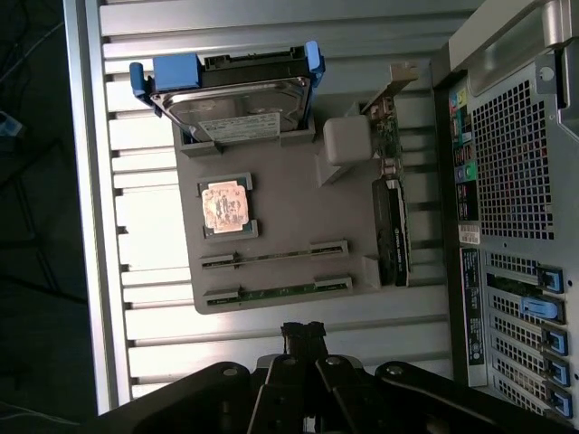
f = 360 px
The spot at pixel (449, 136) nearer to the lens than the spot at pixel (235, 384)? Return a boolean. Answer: False
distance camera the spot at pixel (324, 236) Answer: 36 cm.
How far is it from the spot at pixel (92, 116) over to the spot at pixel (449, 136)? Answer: 37 cm.
